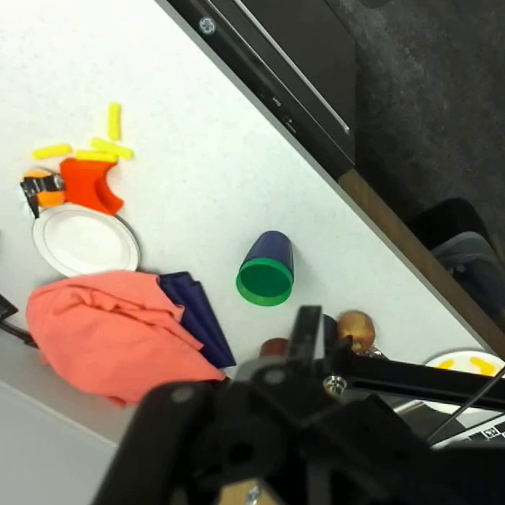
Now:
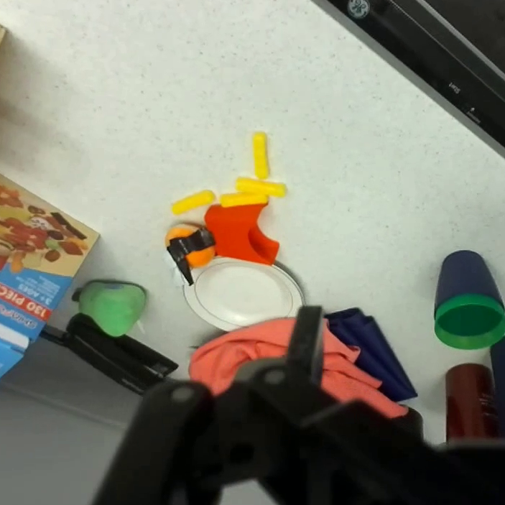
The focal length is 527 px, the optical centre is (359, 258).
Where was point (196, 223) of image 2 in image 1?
[52, 170]
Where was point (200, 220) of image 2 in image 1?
[56, 168]
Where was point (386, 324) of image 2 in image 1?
[209, 289]
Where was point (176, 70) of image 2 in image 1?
[52, 39]
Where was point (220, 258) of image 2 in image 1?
[69, 205]
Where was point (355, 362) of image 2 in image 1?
[181, 321]
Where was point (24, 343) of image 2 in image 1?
out of view
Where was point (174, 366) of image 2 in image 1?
[14, 310]
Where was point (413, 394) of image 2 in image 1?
[231, 359]
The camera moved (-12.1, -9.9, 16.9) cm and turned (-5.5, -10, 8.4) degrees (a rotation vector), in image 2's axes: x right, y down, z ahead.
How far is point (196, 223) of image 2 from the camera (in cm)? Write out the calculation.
Match in image 1: (52, 170)
Lens distortion: small
Corrected for the turn = (52, 170) rotated by (5.5, 10, -8.4) degrees = (149, 163)
Disparity in y = 163 - 223 = -60 px
Pixels from centre = 163 - 258 = -95 px
Depth = (focal length * move down - pixels from centre * move ahead) / disparity = (527 * (-9.9) - (-95) * 16.9) / (-60) = (-5217.3 - (-1605.5)) / (-60) = -3611.8 / (-60) = 60.2 cm
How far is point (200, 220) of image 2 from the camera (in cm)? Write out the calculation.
Match in image 1: (56, 168)
Lens distortion: small
Corrected for the turn = (56, 168) rotated by (5.5, 10, -8.4) degrees = (152, 161)
Disparity in y = 161 - 220 = -59 px
Pixels from centre = 161 - 258 = -97 px
Depth = (focal length * move down - pixels from centre * move ahead) / disparity = (527 * (-9.9) - (-97) * 16.9) / (-59) = (-5217.3 - (-1639.3)) / (-59) = -3578 / (-59) = 60.6 cm
